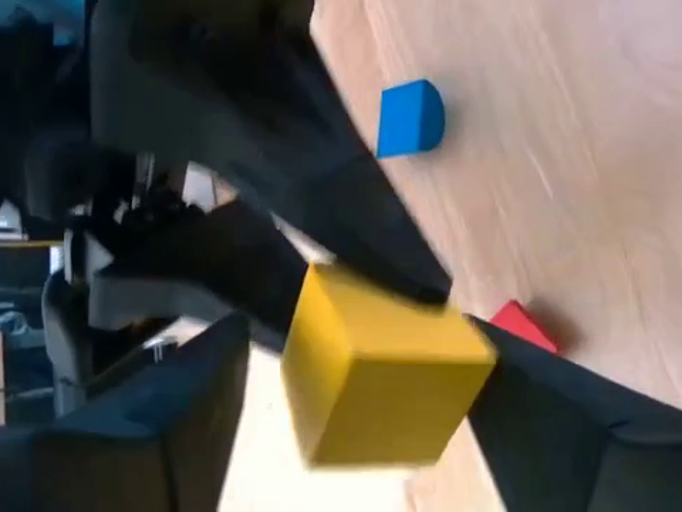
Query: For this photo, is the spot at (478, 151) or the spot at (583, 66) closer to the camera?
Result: I'd say the spot at (583, 66).
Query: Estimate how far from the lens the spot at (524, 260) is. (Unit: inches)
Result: I'd say 9 inches.
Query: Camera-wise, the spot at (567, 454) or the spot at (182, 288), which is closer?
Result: the spot at (567, 454)
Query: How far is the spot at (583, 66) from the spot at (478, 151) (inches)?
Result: Estimated: 2 inches.
